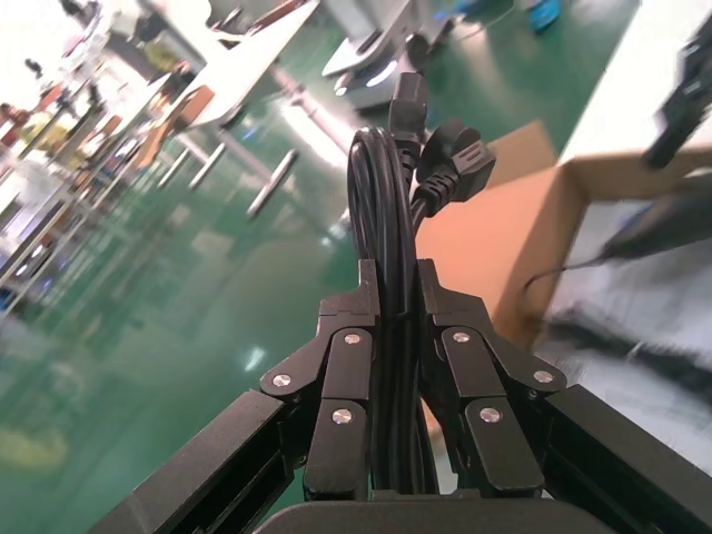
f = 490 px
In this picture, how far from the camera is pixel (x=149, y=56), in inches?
178.3

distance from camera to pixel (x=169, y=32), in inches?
177.3

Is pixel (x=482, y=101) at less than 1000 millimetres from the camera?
nope

